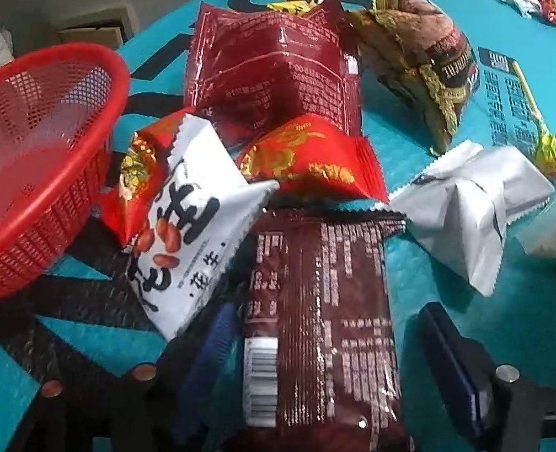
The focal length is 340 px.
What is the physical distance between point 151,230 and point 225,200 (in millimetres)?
32

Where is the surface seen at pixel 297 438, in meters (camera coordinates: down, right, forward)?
(0.057, 0.003, 0.078)

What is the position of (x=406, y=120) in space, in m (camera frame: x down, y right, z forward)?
(-0.060, 0.072, 0.177)

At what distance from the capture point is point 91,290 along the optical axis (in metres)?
0.135

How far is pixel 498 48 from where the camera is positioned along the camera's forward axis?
0.232m

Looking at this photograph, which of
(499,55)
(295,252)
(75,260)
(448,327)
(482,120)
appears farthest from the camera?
(499,55)

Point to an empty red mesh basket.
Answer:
[65, 57]

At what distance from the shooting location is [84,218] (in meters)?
0.137

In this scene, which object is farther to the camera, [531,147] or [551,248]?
[531,147]

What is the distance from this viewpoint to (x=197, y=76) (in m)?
0.163

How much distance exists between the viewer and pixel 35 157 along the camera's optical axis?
18.6cm

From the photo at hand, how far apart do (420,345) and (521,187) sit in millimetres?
80

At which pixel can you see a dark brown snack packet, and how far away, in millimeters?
(325, 341), 93 millimeters

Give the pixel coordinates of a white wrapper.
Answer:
(474, 198)

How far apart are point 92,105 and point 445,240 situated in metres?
0.204

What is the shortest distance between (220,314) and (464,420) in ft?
0.239

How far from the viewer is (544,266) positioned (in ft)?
0.391

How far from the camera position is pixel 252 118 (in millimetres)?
157

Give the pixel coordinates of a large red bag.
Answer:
[270, 76]

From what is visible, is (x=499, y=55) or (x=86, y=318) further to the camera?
(x=499, y=55)

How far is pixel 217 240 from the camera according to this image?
9.5 centimetres

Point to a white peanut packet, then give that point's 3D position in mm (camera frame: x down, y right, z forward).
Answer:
(192, 226), at (0, -25, 96)

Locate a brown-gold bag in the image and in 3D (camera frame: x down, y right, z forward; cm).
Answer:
[424, 60], at (-8.2, 7.0, 14.1)
